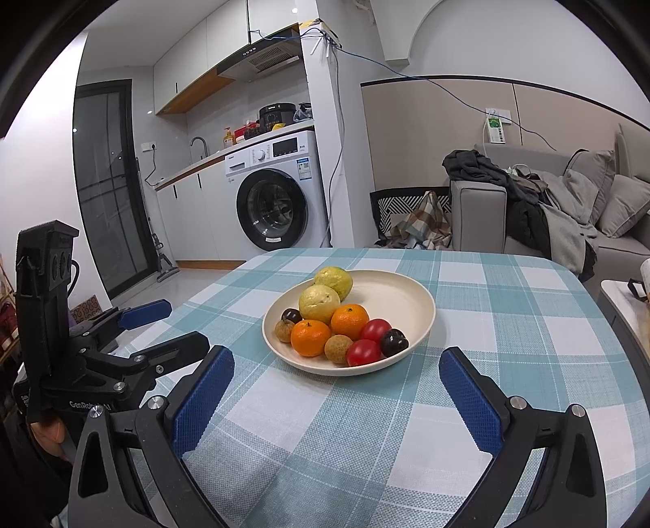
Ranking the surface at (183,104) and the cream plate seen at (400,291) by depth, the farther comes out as the surface at (183,104).
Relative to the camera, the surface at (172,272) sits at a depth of 2021 mm.
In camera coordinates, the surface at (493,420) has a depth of 58 mm.
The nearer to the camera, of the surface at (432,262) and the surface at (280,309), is the surface at (280,309).
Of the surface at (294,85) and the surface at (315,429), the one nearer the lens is the surface at (315,429).
